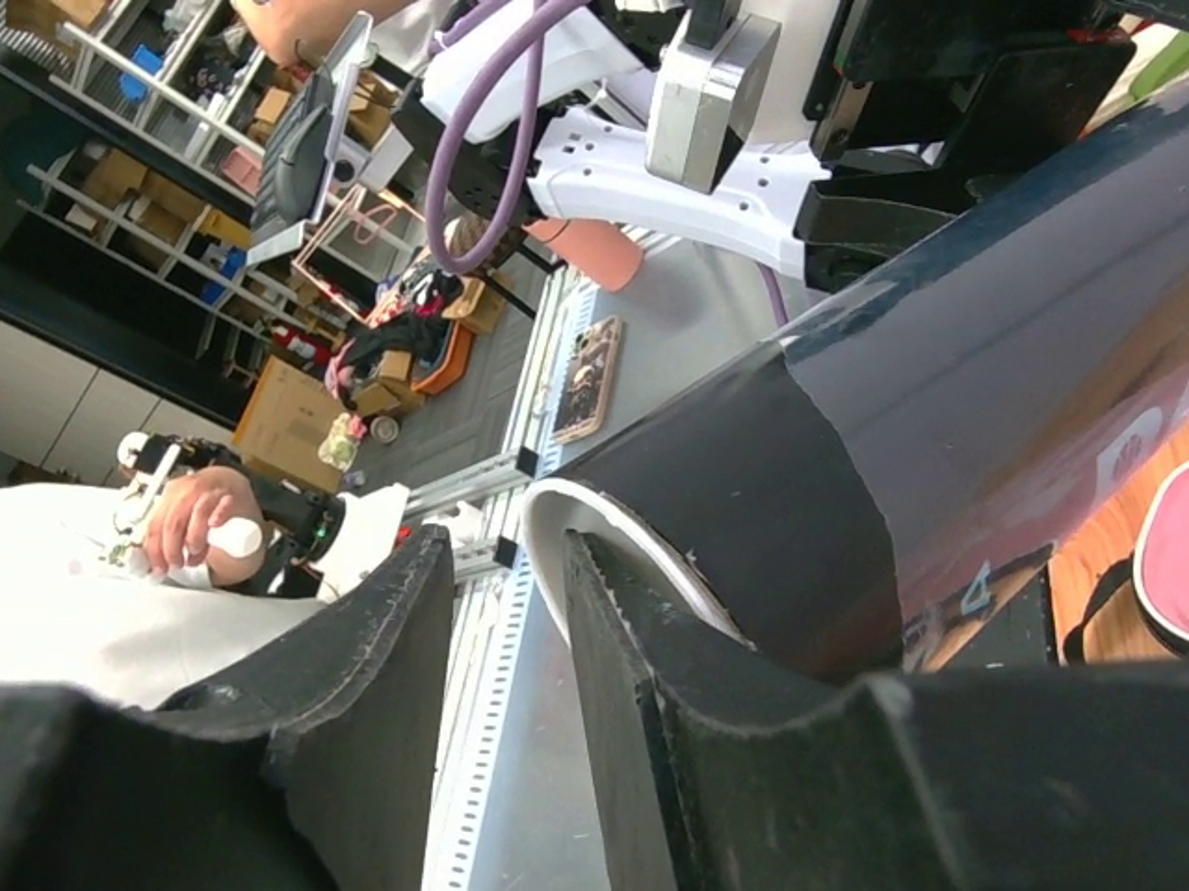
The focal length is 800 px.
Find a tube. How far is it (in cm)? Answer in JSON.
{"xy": [846, 496], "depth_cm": 12.3}
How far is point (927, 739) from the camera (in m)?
0.035
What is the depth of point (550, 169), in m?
0.531
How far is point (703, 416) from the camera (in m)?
0.134
